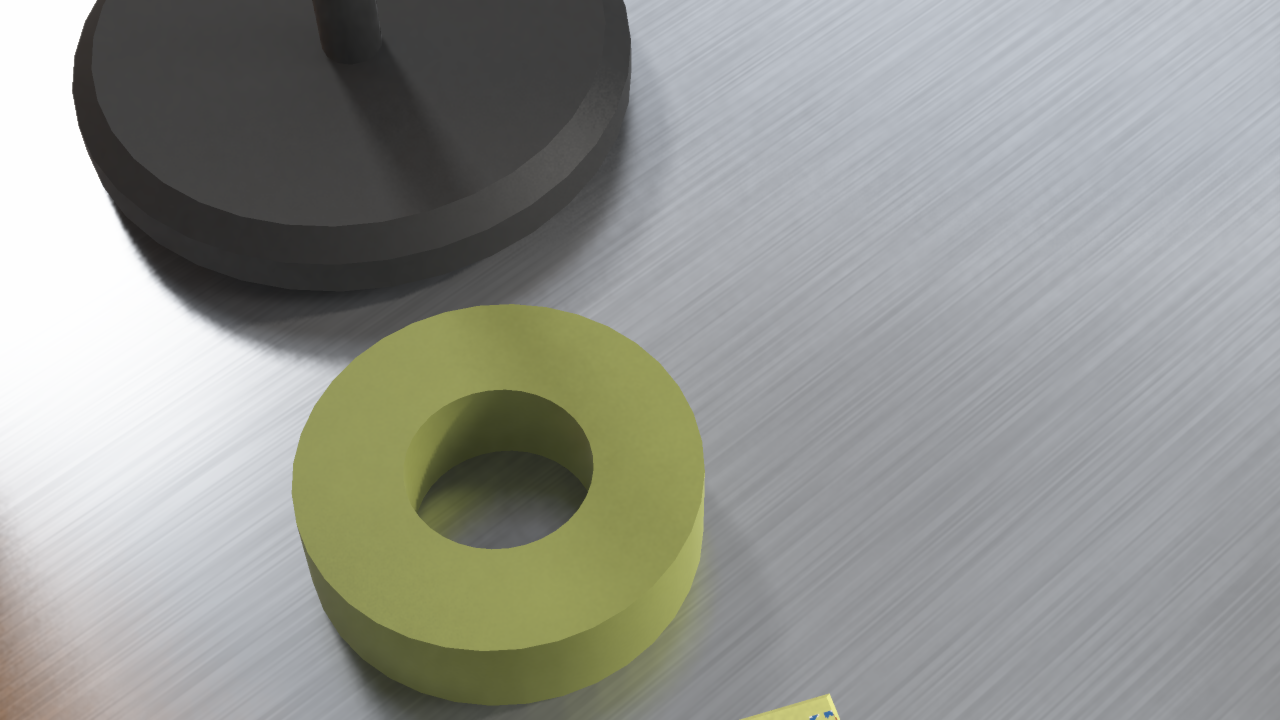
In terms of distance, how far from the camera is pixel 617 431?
13.70 inches

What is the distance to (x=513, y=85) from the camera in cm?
39.7

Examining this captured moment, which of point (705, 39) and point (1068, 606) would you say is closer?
point (1068, 606)

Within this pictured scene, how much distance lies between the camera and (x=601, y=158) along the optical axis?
401 mm

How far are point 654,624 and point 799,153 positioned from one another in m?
0.114

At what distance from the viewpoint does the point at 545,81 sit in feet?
1.305

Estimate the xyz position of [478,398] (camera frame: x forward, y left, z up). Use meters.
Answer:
(0.354, 0.028, -0.007)

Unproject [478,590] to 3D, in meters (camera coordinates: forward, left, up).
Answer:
(0.330, 0.026, -0.037)

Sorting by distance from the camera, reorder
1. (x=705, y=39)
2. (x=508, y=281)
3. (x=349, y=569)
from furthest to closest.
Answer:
1. (x=705, y=39)
2. (x=508, y=281)
3. (x=349, y=569)

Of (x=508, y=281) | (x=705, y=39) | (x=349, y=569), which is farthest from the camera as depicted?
(x=705, y=39)

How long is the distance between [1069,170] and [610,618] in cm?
14.4

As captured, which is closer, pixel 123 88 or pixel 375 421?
pixel 375 421

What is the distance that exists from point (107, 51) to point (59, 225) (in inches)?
1.41

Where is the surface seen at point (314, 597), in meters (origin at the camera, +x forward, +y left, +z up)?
(0.351, 0.056, -0.041)

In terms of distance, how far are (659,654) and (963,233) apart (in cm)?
10.9

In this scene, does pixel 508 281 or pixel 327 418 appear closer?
pixel 327 418

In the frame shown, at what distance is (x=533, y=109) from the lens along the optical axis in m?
0.394

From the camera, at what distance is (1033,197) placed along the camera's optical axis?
0.403 meters

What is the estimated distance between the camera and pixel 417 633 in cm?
32.5

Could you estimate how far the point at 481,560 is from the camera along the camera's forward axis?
0.333 metres

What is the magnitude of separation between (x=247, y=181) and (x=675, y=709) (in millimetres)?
129

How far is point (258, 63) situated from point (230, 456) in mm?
82

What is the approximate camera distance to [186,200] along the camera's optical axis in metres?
0.382
